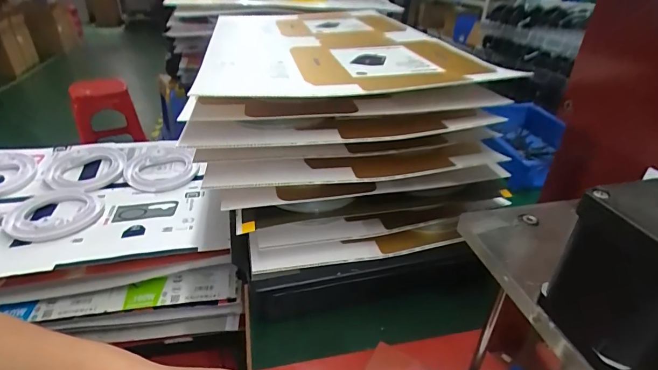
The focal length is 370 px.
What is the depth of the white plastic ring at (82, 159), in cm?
70.2
